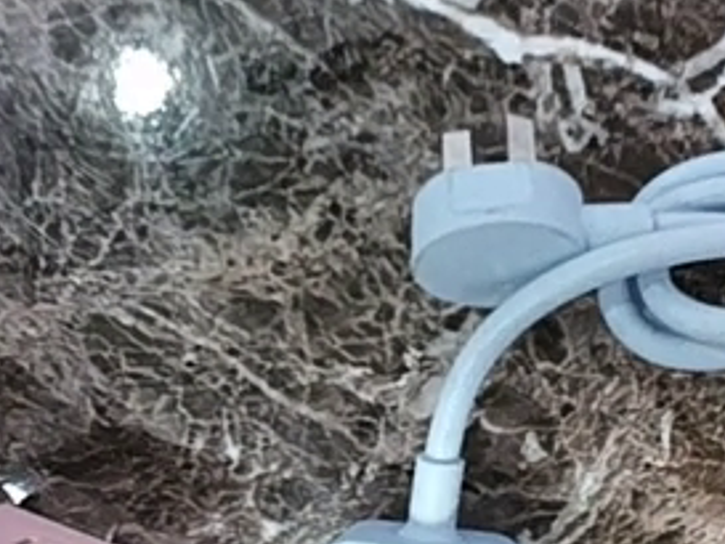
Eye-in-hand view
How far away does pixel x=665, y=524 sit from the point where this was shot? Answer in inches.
7.8 in
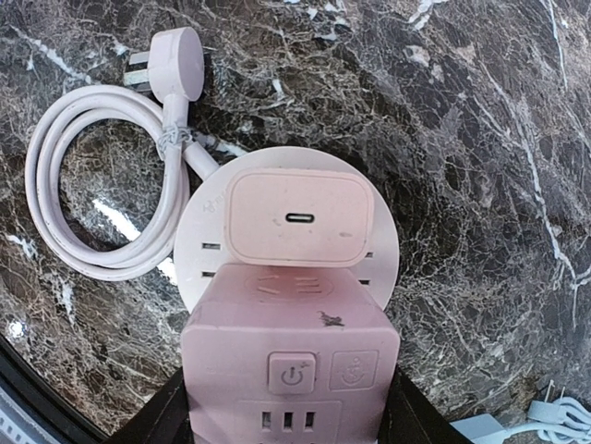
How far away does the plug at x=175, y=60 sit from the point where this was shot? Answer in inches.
4.5 in
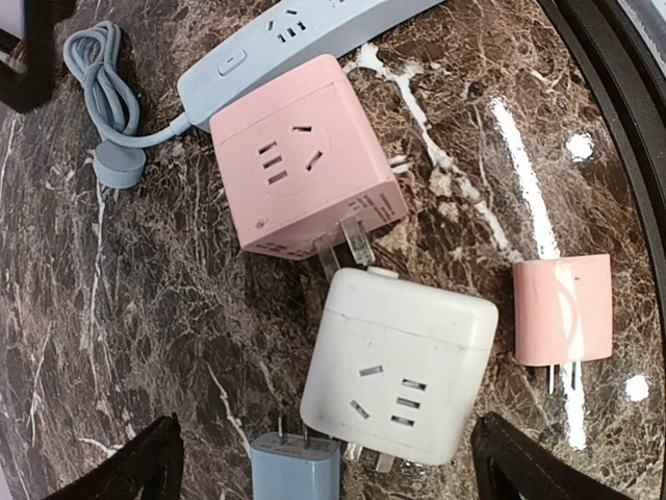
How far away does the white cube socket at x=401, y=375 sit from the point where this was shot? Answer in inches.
4.1 in
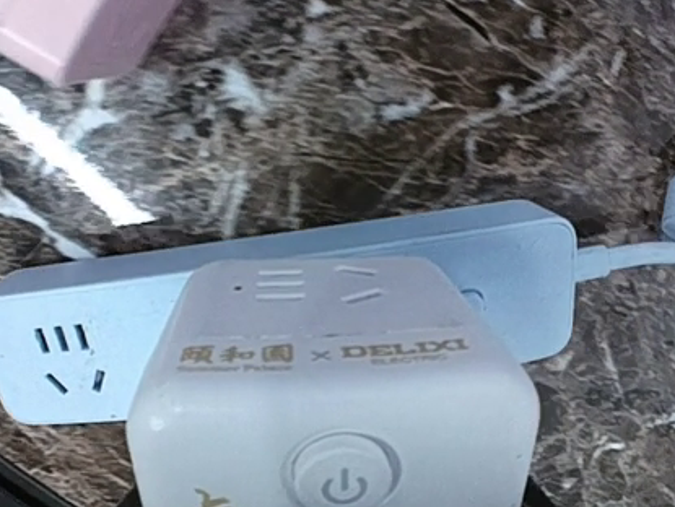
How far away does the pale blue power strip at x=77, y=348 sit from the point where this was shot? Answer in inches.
5.6 in
